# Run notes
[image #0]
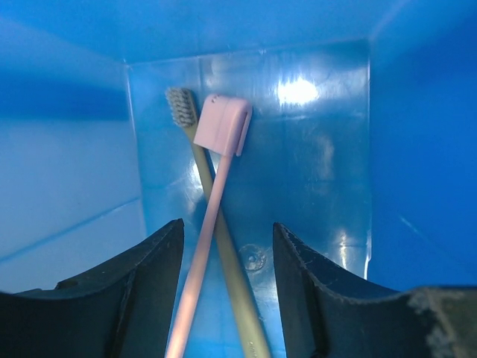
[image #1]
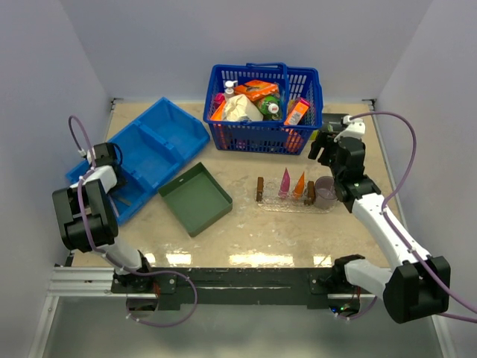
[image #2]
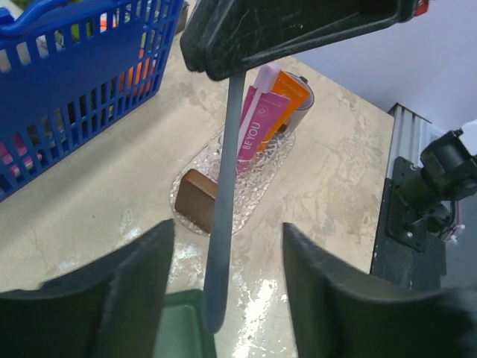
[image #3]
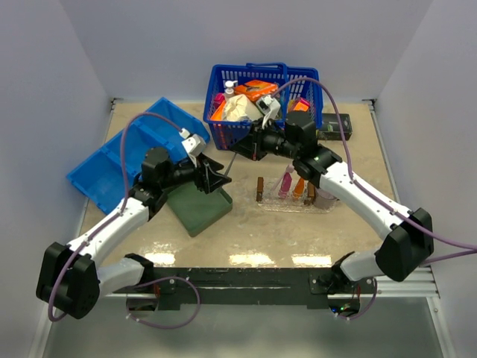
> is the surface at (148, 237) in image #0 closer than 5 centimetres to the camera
no
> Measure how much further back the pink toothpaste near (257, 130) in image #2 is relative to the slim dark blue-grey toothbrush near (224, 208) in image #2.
about 21.7 centimetres
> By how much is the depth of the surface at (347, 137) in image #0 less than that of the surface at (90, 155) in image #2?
24.3 centimetres
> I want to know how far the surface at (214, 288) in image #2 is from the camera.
about 12.2 centimetres
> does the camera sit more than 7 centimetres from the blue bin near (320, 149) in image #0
yes
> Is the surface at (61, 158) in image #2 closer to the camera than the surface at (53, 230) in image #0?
no
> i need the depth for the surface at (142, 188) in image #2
about 38.5 centimetres
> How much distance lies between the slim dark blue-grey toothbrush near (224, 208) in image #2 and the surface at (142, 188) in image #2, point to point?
about 29.2 centimetres
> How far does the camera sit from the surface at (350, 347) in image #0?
about 5.4 centimetres
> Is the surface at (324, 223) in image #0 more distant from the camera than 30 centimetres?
no
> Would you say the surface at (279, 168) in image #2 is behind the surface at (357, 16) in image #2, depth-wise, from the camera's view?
yes
